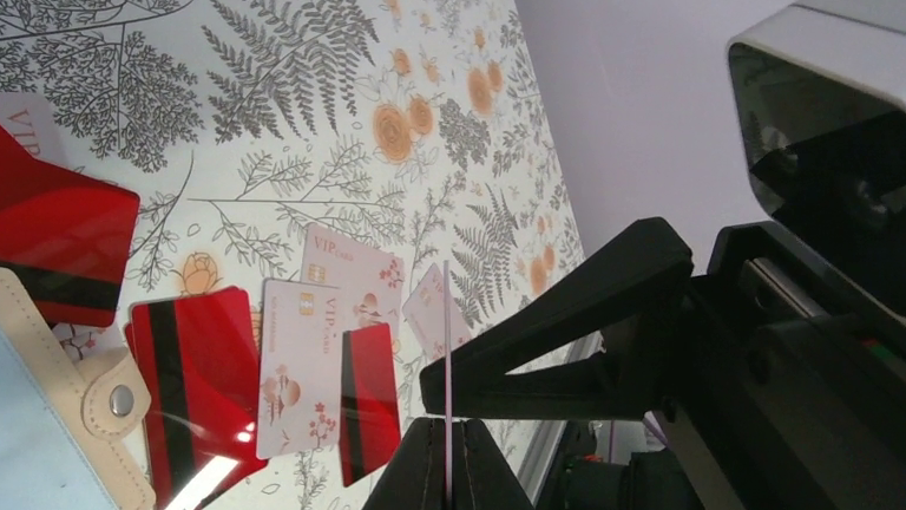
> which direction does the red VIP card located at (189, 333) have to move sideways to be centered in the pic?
right
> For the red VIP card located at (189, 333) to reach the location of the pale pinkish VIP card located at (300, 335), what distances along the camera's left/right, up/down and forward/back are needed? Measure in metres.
right: 0.034, down: 0.008 and forward: 0.050
